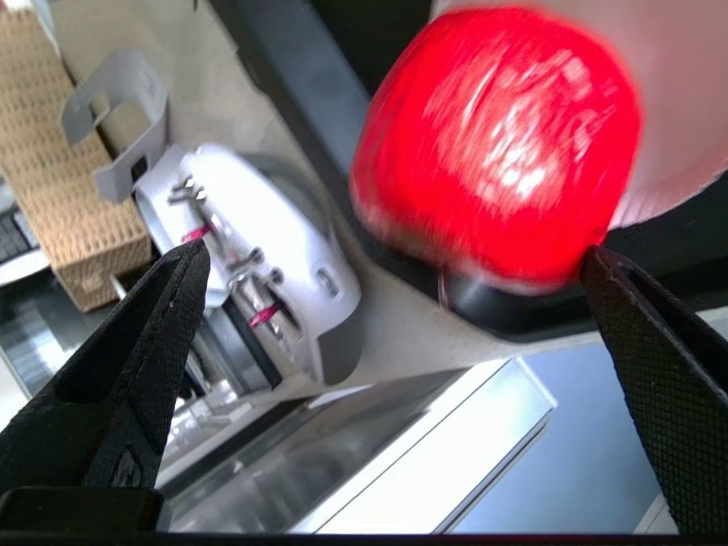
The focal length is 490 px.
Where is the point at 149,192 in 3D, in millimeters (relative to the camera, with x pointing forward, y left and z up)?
(473, 208, 78)

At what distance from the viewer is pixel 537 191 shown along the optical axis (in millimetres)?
112

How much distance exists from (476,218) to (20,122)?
0.822 metres

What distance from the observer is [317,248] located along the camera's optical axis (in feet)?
1.003

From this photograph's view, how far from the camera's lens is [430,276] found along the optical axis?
243mm

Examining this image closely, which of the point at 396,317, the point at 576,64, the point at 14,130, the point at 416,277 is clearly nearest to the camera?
the point at 576,64

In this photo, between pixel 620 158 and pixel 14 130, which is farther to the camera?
pixel 14 130

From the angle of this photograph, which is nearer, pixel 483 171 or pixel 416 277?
pixel 483 171

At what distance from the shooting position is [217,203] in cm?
31.5

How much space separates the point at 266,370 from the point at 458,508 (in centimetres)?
42.3

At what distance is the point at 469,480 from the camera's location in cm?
28.6

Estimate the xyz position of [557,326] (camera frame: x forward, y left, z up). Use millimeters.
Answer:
(206, -82, -23)

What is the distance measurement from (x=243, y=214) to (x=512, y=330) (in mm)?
179

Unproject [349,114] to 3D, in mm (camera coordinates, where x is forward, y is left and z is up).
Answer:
(248, 7, 81)

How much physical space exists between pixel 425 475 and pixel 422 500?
13mm

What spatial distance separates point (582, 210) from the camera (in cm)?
11.5

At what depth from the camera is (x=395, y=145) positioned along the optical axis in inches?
4.71

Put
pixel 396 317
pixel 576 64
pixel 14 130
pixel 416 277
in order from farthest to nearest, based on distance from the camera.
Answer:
pixel 14 130
pixel 396 317
pixel 416 277
pixel 576 64

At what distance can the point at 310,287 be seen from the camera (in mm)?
301

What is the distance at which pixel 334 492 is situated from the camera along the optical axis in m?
0.250

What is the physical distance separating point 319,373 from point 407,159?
0.268m

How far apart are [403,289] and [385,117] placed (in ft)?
0.681

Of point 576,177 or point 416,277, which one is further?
point 416,277
